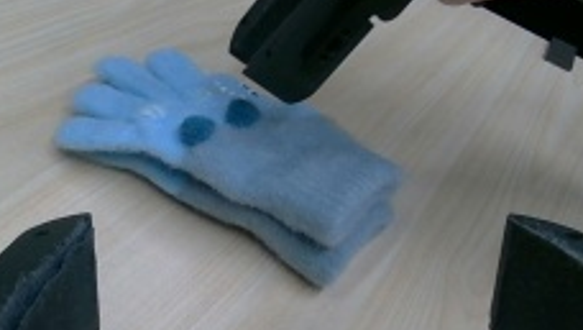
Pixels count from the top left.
1. Would you say point (x=558, y=213) or point (x=272, y=121) is farther from the camera?
Point (x=558, y=213).
2. How far would I have to move to get from point (x=116, y=98) to point (x=558, y=213) in a straight line? Give it in centimetres.
22.1 centimeters.
3. Work out how far point (x=1, y=282) is from the camera's viewpoint. Give it in centimetres.
7.0 centimeters.
